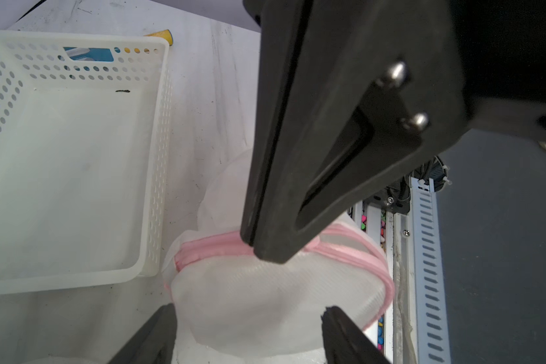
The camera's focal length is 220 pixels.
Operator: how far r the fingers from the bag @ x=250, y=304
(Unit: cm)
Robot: 2.8 cm
